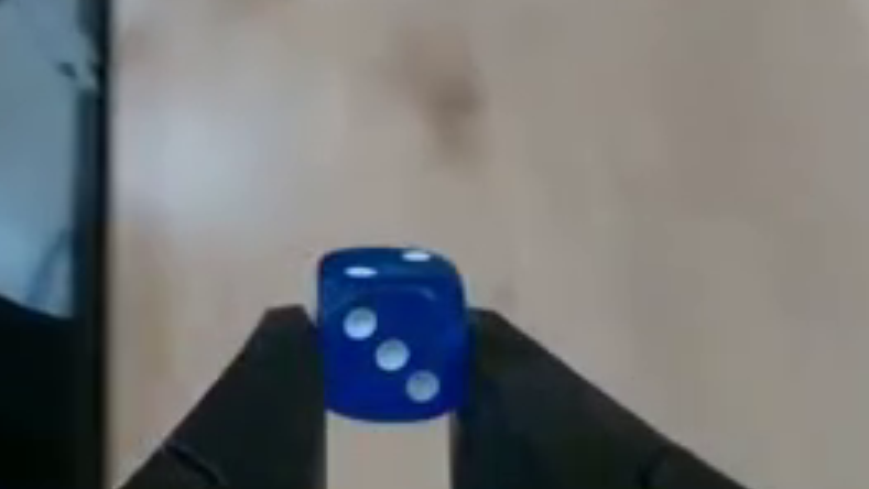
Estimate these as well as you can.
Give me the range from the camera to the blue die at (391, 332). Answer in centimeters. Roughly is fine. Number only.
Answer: 10
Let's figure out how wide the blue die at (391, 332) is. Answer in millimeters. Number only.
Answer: 14
